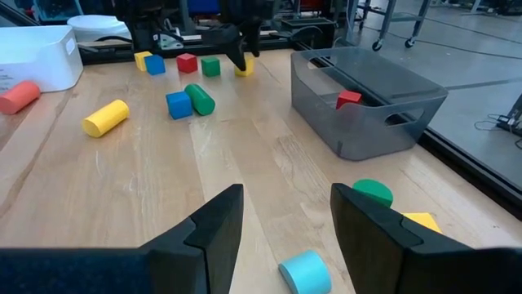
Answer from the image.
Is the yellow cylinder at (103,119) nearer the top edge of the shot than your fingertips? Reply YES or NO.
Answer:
YES.
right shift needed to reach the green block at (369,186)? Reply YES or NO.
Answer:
YES.
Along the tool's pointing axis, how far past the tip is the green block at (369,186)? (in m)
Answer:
Around 0.135 meters to go.
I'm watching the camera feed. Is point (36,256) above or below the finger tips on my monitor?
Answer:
Point (36,256) appears below the finger tips in the camera image.
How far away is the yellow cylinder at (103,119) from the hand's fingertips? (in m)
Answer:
About 0.343 meters from the yellow cylinder at (103,119).
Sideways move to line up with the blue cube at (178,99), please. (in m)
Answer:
About 0.137 meters to the left.
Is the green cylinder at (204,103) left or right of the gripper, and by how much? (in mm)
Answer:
Probably 100 millimeters to the left.
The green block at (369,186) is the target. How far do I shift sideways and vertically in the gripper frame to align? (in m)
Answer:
Go 0.095 meters to the right and 0.071 meters down.
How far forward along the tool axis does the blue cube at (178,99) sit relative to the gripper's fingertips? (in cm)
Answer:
30.1 centimeters along the approach axis.
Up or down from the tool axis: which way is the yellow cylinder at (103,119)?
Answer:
Shift down.
